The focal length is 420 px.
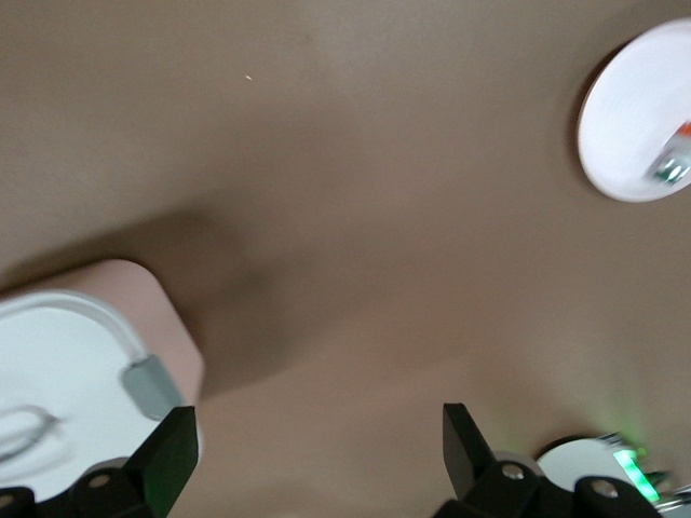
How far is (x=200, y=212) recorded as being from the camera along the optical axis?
0.472m

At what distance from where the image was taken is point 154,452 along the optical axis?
0.117 meters

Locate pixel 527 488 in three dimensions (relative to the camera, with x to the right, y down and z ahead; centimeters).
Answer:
(4.2, 5.4, 9.7)

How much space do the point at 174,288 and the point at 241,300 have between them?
8.1cm

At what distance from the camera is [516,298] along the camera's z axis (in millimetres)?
551

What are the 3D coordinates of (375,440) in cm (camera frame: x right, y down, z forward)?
(4.1, 27.4, 63.3)

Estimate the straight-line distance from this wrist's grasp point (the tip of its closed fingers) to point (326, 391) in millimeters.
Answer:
442

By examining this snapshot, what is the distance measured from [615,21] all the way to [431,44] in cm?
19.4

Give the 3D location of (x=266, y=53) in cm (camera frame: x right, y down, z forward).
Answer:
(-8.2, -20.7, 41.4)

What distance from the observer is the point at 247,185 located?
46.4cm

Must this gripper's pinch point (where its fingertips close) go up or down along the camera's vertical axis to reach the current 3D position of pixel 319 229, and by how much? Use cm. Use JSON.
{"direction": "up", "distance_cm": 9.7}

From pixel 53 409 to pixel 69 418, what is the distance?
0.62 inches

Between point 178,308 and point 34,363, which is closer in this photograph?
point 34,363

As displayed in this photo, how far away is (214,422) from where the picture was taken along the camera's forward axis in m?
0.594

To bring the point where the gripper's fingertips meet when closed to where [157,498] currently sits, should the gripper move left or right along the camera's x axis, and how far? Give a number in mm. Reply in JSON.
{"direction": "left", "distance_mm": 44}

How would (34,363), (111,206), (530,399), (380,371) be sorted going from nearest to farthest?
(34,363)
(111,206)
(380,371)
(530,399)

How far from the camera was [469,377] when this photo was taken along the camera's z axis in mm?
598

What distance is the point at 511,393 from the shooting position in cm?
61.7

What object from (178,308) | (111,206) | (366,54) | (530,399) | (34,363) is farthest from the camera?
(530,399)

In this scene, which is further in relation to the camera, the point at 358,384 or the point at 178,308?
the point at 358,384

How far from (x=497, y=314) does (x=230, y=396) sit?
1.253ft

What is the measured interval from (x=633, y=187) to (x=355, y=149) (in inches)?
13.22

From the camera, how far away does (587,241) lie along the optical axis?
526 millimetres

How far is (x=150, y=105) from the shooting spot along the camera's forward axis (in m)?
0.424

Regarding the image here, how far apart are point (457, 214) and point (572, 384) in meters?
0.340

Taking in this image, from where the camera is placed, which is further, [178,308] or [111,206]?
[178,308]

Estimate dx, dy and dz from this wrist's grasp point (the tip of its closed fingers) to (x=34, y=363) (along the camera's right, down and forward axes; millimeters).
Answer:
(-260, 29, 193)
